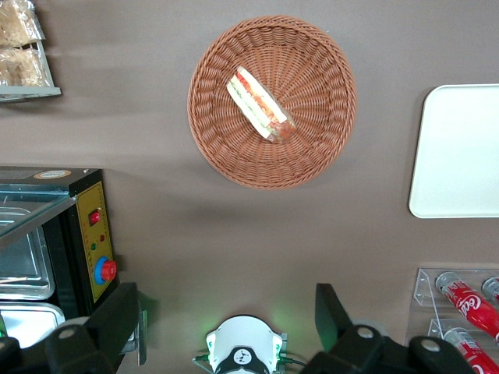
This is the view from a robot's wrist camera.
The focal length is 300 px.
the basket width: 291 mm
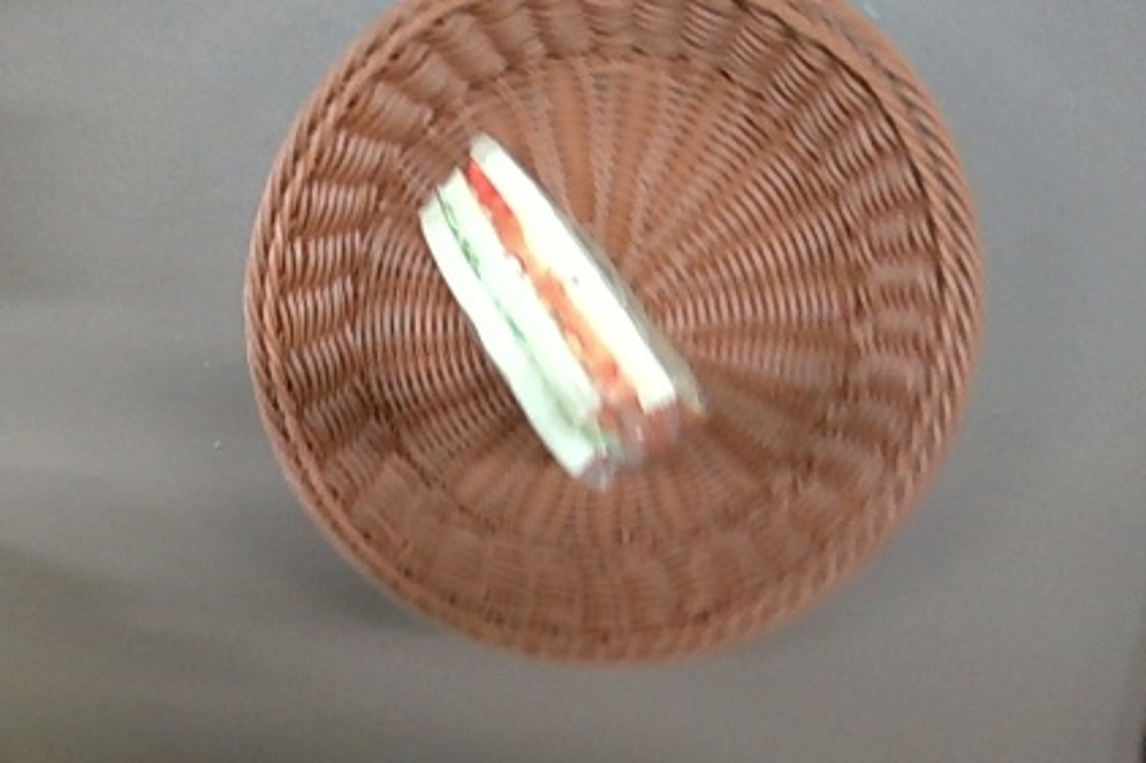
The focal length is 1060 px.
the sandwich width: 55 mm
